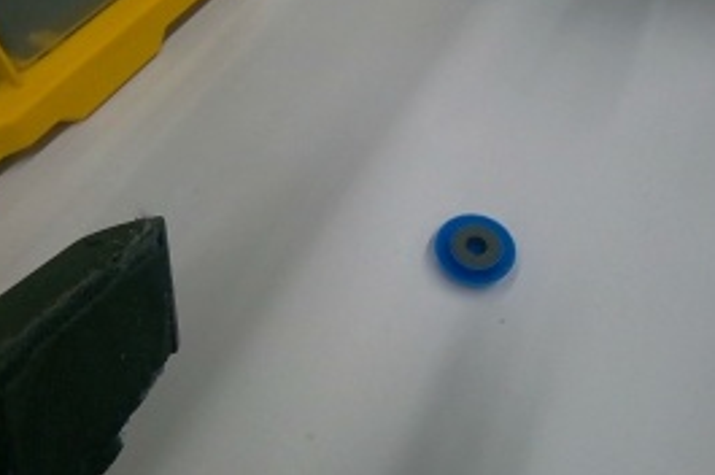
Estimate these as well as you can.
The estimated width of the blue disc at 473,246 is 2.7 cm.
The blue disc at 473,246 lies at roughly 21.5 cm from the camera.
